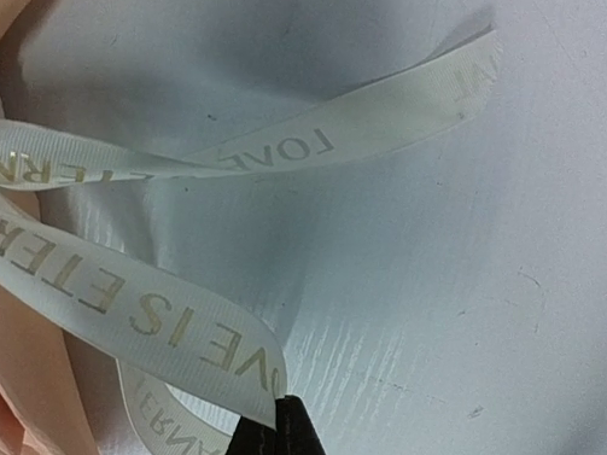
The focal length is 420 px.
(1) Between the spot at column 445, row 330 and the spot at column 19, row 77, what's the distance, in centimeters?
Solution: ~18.4 centimeters
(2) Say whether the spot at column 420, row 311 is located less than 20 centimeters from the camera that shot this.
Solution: yes
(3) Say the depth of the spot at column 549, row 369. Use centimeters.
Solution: ~15.8 centimeters
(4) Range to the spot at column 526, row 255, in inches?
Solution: ~5.7 inches
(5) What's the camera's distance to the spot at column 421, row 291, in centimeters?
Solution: ~14.5 centimeters
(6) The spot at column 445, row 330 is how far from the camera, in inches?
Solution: ~5.9 inches
